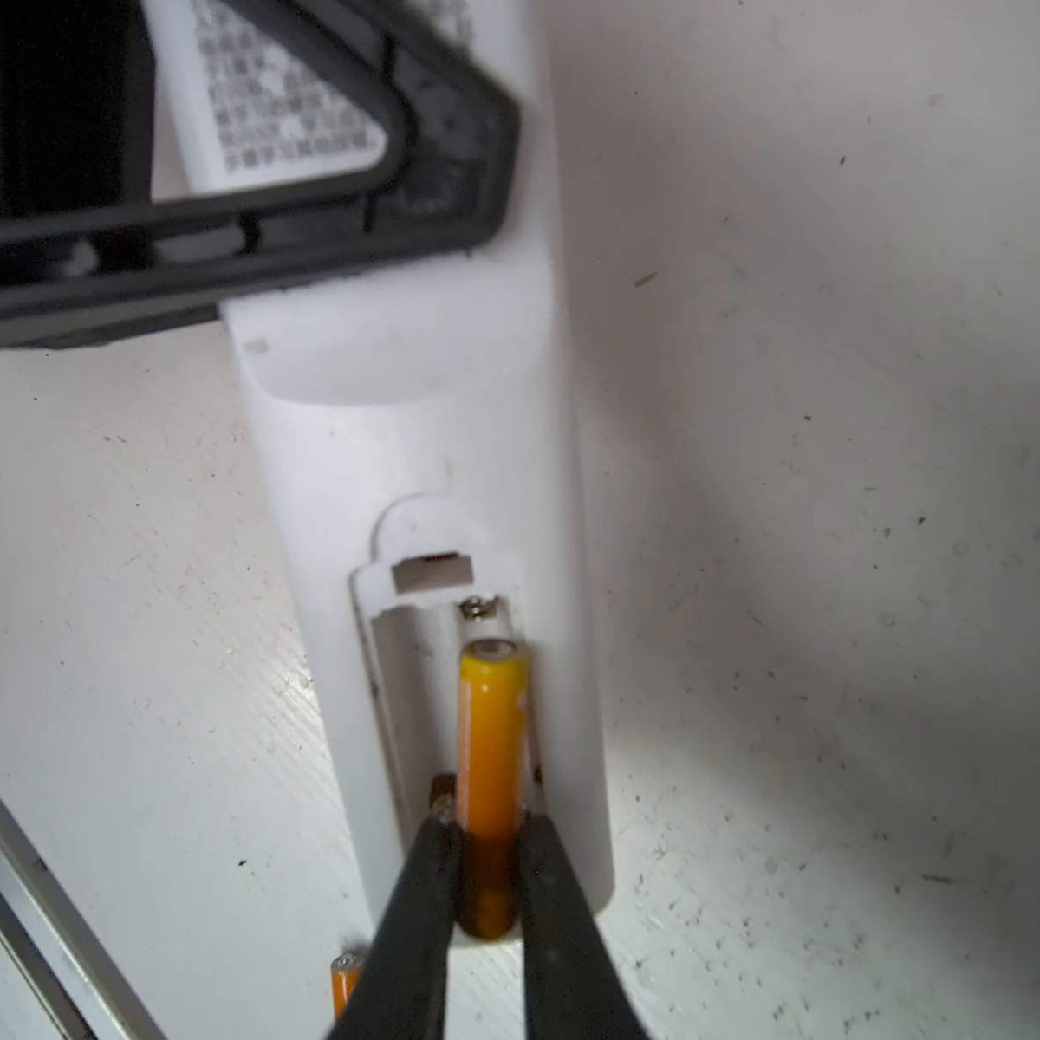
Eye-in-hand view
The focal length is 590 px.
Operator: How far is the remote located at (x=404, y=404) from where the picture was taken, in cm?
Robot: 8.0 cm
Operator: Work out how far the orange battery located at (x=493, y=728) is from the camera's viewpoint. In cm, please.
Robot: 8.6 cm
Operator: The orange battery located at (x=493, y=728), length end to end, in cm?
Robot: 4.3 cm
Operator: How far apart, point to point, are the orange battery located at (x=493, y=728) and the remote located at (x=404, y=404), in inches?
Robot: 1.8 in
